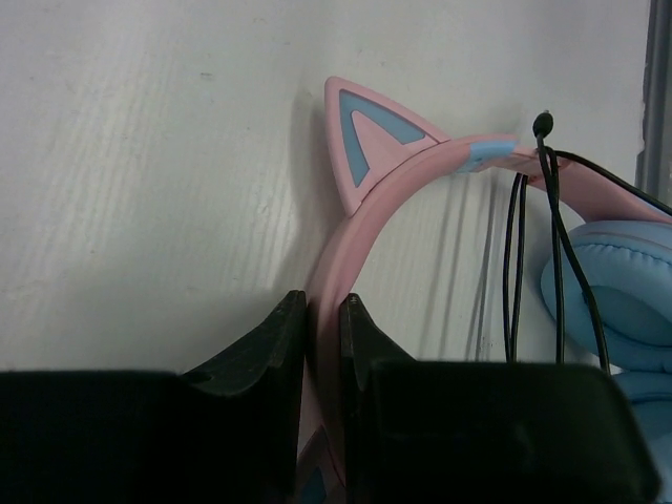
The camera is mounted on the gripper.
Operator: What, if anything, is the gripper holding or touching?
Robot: The gripper appears to be grasping the curved pink band.
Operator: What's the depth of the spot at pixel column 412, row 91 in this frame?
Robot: ~0.186 meters
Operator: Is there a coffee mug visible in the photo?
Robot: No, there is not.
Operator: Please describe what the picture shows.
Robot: A pair of dark gripper fingers is positioned at a pink headband with a cat ear and light blue padded cushions, with thin black cords nearby, against a pale surface.
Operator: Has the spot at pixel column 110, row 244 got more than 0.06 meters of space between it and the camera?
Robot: Yes
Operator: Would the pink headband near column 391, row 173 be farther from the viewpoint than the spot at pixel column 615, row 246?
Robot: No
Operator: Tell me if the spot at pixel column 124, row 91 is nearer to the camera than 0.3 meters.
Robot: Yes
